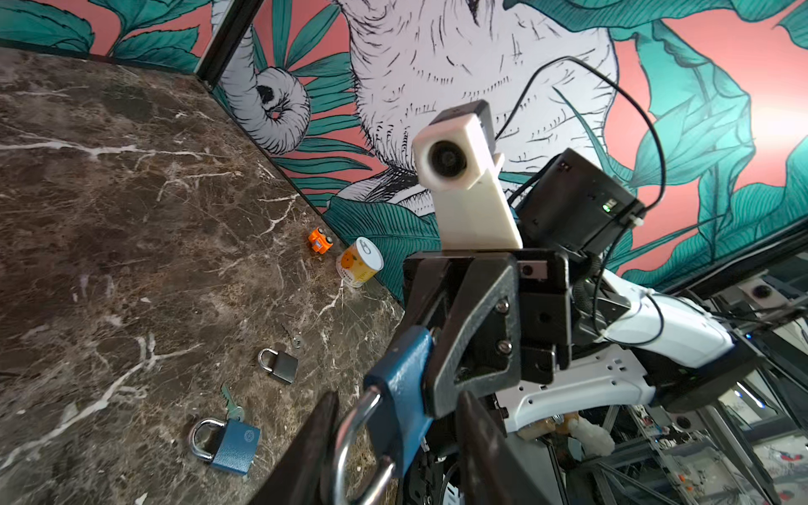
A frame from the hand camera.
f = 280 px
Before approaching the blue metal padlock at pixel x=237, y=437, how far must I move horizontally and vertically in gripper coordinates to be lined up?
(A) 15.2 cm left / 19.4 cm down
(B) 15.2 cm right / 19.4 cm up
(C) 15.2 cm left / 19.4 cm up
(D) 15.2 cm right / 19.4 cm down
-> A
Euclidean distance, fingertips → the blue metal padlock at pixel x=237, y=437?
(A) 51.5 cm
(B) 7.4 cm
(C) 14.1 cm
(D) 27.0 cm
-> D
